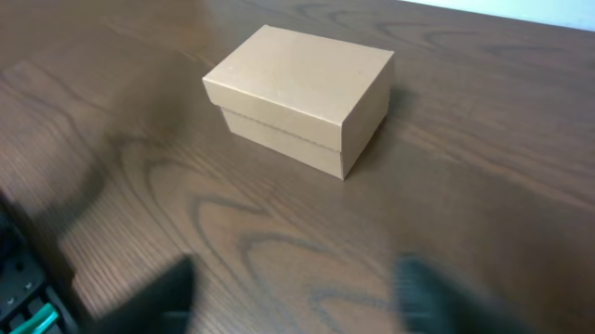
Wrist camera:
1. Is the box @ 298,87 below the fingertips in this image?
No.
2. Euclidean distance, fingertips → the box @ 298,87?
~0.267 meters.
